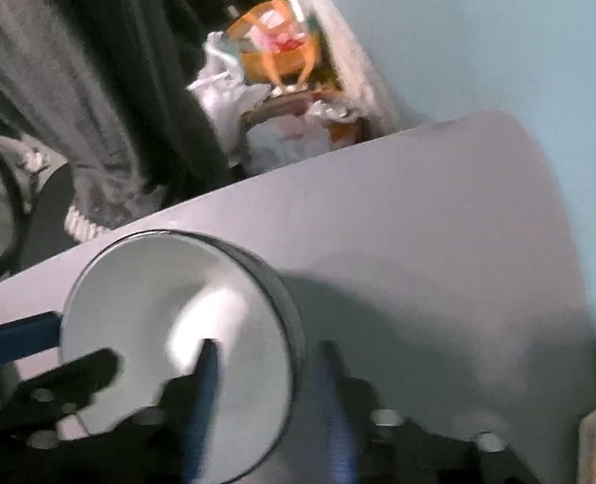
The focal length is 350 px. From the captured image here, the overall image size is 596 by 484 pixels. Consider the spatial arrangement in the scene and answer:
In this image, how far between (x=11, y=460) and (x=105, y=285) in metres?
0.10

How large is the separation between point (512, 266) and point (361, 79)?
1.754 ft

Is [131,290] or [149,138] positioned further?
[149,138]

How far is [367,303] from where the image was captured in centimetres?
21.2

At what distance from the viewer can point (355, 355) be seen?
0.21 m

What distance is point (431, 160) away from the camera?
22.0cm

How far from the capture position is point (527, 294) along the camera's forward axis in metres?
0.20

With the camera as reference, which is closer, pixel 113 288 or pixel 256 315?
pixel 113 288

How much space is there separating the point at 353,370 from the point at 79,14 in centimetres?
33.0

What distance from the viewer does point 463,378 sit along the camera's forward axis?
0.645 feet

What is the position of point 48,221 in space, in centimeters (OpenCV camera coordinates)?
(-42.5, -4.3, 49.7)

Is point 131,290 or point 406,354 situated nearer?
point 131,290

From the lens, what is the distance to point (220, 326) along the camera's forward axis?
7.32 inches

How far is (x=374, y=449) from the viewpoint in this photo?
7.4cm

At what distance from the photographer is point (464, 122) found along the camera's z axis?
0.22 m

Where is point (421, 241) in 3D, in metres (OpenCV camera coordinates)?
(0.077, -0.001, 0.213)

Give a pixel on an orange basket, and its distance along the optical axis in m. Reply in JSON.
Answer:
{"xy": [275, 43], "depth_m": 0.720}

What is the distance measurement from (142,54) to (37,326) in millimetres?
158
